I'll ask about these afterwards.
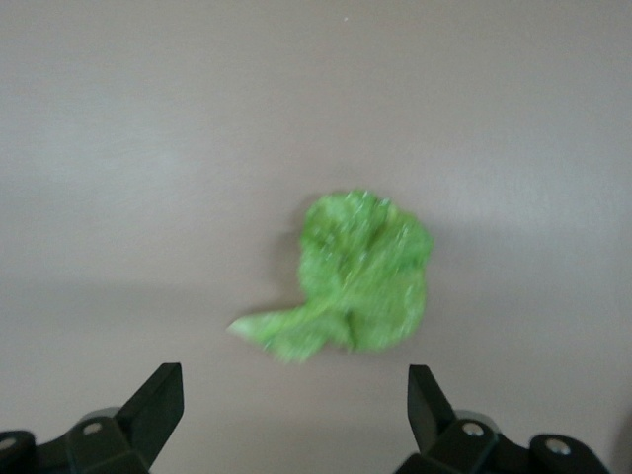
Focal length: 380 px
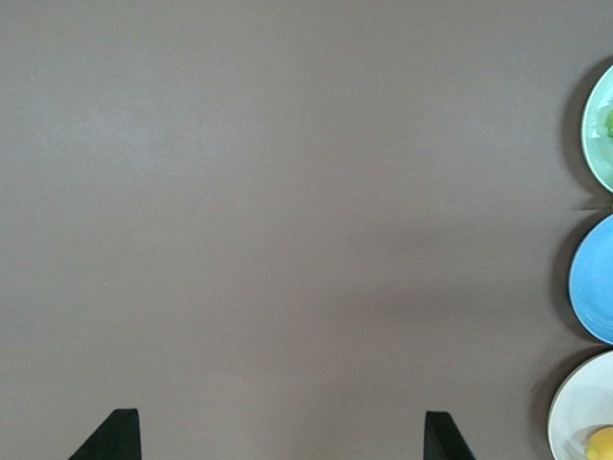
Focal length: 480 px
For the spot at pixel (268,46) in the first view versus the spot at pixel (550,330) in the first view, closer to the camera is the spot at pixel (268,46) in the first view.
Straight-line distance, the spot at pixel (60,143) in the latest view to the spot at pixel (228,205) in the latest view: 22 centimetres.
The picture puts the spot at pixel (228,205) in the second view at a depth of 63 centimetres.
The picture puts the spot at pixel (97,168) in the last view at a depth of 62 centimetres.
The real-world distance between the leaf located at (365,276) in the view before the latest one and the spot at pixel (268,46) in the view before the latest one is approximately 19 centimetres.
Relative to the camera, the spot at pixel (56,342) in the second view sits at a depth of 65 centimetres.
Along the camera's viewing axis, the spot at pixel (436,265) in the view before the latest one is 32 centimetres out.
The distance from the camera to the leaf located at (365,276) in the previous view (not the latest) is 30 centimetres.
